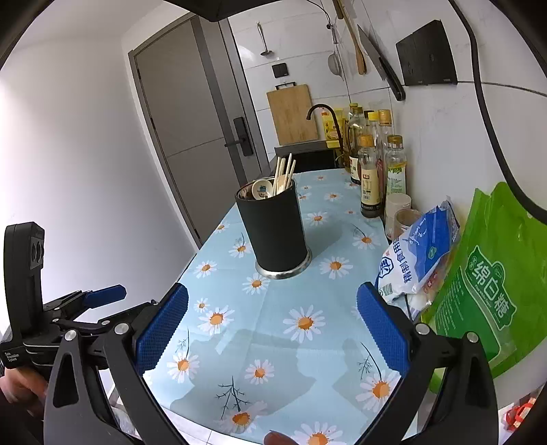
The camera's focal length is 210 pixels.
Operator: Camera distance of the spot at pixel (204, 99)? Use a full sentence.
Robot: Measured from the camera, the spot at pixel (204, 99) is 48.2 inches away.
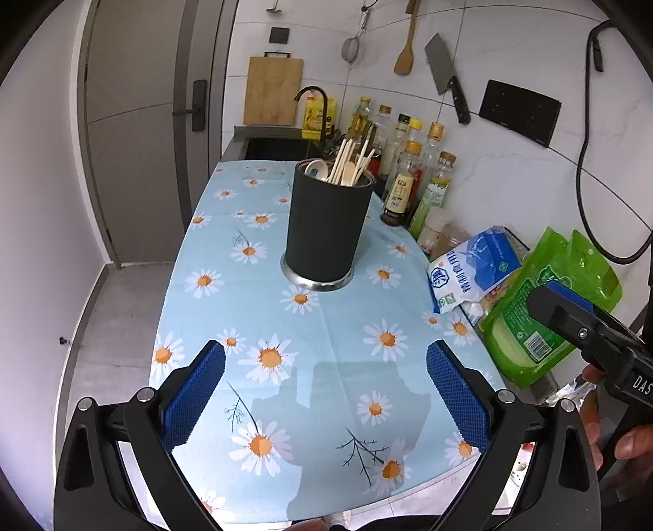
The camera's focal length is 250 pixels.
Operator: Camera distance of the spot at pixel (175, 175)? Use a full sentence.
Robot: Measured from the camera, the spot at pixel (175, 175) is 45.0 inches away.
